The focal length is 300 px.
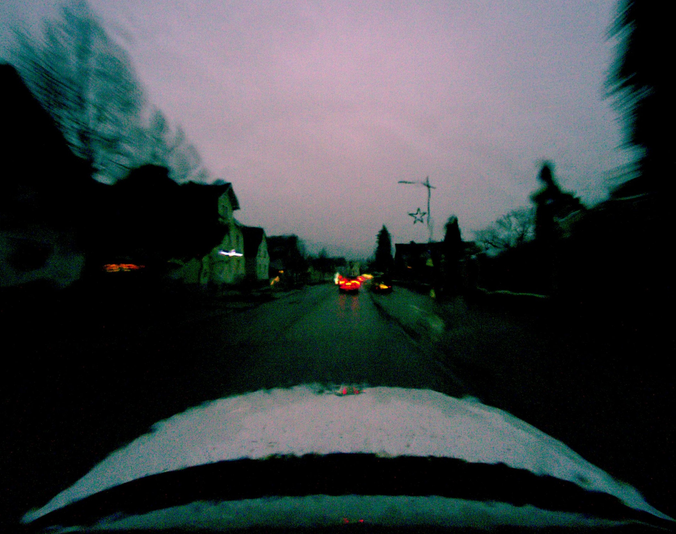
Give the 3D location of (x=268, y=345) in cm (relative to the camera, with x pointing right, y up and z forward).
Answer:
(-161, -178, 675)

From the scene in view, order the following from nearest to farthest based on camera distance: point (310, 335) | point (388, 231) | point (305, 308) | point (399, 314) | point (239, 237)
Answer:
point (310, 335) → point (399, 314) → point (305, 308) → point (239, 237) → point (388, 231)

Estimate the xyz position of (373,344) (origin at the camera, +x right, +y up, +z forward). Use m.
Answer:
(0.81, -1.76, 6.78)

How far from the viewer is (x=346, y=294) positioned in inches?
1083

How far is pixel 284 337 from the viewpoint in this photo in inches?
296

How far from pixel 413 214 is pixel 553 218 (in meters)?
11.7

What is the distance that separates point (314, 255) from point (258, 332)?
62.4 m

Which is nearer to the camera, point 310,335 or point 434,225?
point 310,335

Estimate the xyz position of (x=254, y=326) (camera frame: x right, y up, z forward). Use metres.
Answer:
(-2.61, -1.85, 9.15)

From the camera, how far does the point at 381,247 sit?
59724 mm

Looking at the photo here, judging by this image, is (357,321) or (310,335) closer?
(310,335)

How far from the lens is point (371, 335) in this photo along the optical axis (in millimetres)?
7597

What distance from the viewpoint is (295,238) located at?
48.8 m

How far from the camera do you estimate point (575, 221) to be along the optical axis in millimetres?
11013

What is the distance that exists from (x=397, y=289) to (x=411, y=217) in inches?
285

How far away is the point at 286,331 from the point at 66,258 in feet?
50.1

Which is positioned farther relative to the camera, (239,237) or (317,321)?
(239,237)

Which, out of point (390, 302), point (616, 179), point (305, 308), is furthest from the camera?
point (390, 302)

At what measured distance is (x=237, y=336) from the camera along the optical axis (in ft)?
25.5

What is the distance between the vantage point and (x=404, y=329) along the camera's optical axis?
27.7ft

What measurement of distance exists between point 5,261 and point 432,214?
23.4m

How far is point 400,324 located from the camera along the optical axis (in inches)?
369

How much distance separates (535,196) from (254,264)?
1654 inches
